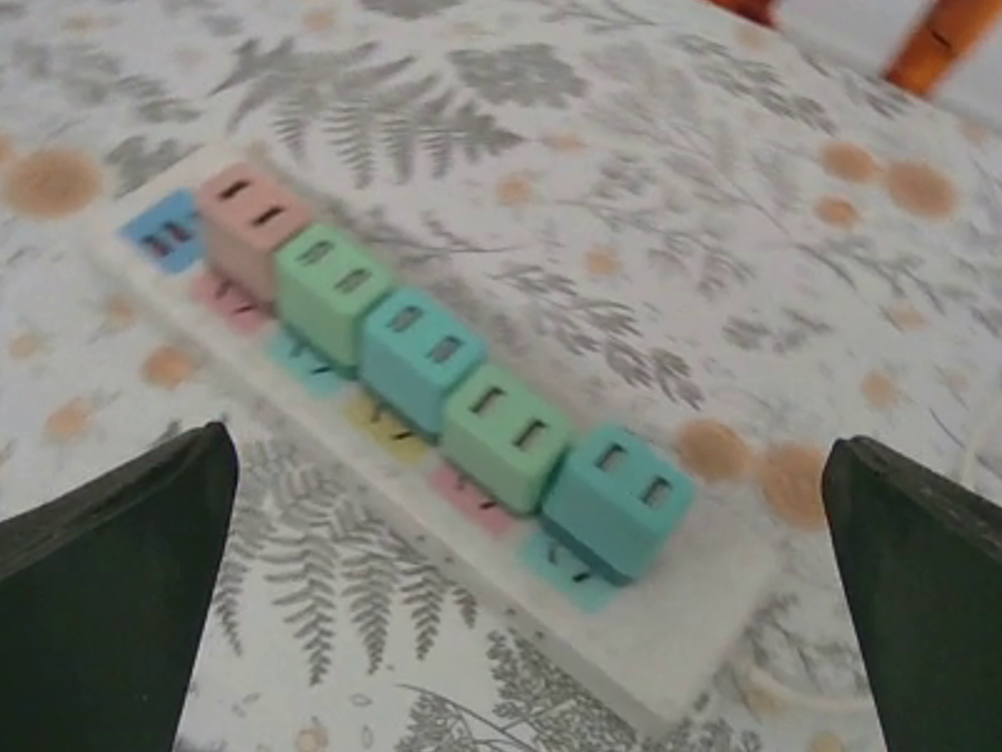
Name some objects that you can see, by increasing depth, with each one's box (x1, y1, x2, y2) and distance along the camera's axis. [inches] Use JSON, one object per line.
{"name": "teal cube", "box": [540, 425, 695, 585], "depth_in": 12.2}
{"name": "teal cube", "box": [440, 362, 572, 515], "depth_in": 12.6}
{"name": "white wooden tray", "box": [87, 147, 782, 735], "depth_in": 13.1}
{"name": "teal cube", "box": [360, 287, 487, 440], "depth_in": 13.1}
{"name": "teal cube", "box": [275, 222, 395, 372], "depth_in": 13.5}
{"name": "pink cube", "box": [197, 162, 312, 305], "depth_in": 14.0}

